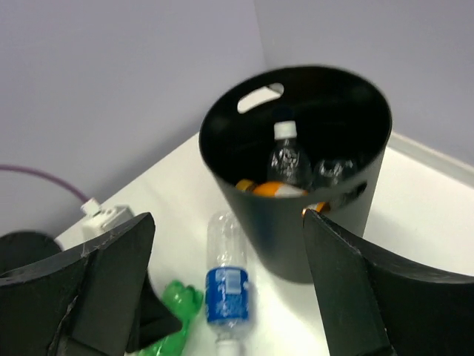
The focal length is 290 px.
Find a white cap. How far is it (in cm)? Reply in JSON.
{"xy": [285, 130], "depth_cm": 39.4}
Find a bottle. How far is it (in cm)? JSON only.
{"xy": [227, 276], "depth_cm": 40.6}
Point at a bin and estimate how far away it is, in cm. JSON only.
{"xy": [343, 118], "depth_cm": 36.3}
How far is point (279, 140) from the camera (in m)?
0.40
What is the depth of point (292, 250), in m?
0.33
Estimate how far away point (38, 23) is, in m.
0.44
